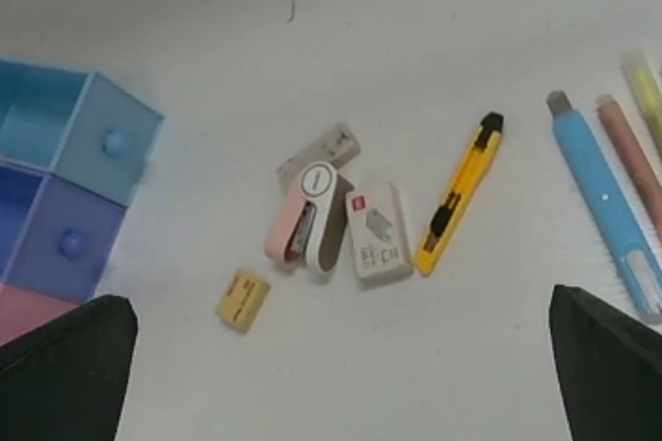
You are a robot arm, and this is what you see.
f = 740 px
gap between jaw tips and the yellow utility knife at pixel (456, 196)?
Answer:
Around 29.0 cm
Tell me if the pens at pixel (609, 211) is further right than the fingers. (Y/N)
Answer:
Y
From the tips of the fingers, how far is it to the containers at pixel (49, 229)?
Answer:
Around 38.6 cm
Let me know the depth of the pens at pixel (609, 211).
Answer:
Around 39.0 cm
